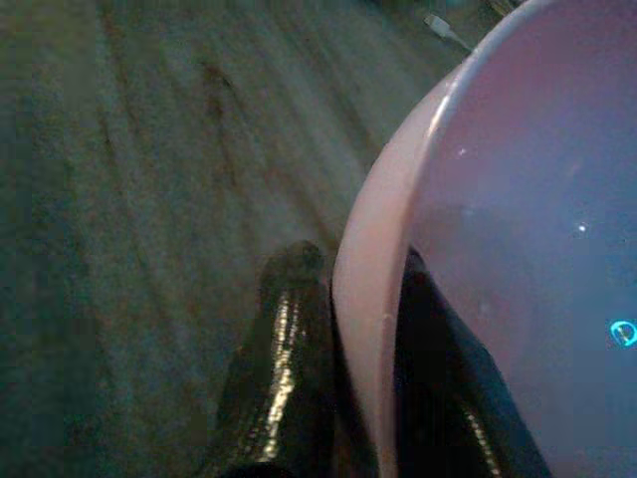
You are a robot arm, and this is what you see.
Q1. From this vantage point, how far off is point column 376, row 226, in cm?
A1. 6.5 centimetres

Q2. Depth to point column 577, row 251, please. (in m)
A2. 0.142 metres

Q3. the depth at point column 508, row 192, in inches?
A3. 5.0 inches

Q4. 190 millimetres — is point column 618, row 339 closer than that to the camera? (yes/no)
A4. yes

